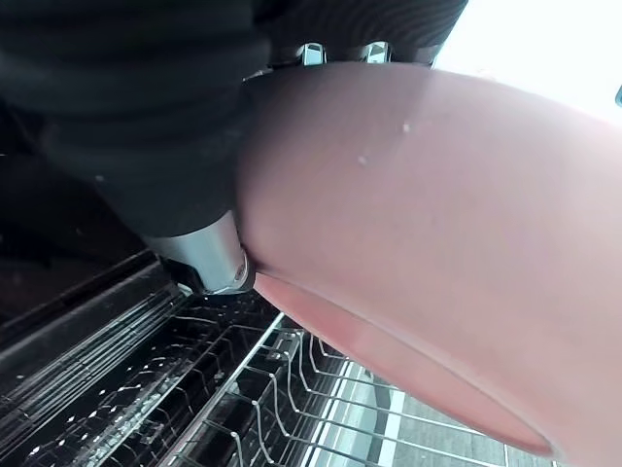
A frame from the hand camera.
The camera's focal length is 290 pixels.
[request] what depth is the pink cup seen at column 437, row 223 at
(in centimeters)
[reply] Depth: 6.6 cm.
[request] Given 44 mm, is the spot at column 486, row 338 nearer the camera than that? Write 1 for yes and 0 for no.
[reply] 0
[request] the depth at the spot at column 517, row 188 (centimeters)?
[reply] It's about 6.1 cm away.
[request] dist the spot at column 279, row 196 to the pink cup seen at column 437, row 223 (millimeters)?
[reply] Roughly 39 mm.
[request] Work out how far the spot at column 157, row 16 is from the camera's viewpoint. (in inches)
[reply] I'd say 1.5 in.
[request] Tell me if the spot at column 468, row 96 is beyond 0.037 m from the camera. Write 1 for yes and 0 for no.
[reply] 1
